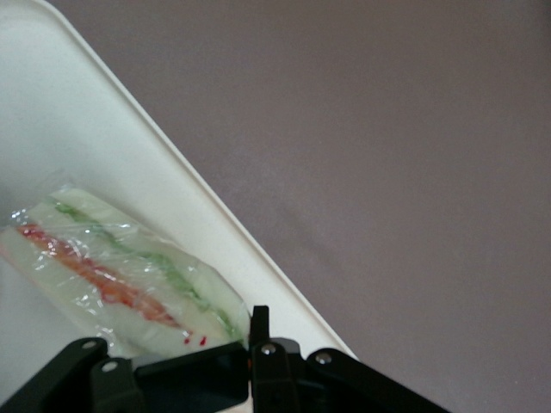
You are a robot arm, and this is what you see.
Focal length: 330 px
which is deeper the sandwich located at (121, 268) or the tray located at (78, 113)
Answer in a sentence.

Of the sandwich located at (121, 268) and the tray located at (78, 113), the one with the larger depth is the tray.

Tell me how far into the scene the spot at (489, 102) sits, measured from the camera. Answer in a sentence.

Measured from the camera, the spot at (489, 102) is 0.30 m away.

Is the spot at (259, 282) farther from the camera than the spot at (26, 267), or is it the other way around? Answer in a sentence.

In terms of distance to the camera, between the spot at (259, 282) and the spot at (26, 267) the larger belongs to the spot at (259, 282).

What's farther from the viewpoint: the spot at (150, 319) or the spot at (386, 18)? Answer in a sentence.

From the camera's viewpoint, the farther of the spot at (150, 319) and the spot at (386, 18) is the spot at (386, 18).

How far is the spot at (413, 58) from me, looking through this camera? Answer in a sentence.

Looking through the camera, the spot at (413, 58) is about 0.28 m away.

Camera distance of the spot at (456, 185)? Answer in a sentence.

From the lens, the spot at (456, 185) is about 0.29 m away.

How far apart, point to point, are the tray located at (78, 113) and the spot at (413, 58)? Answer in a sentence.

The tray located at (78, 113) and the spot at (413, 58) are 0.26 m apart.

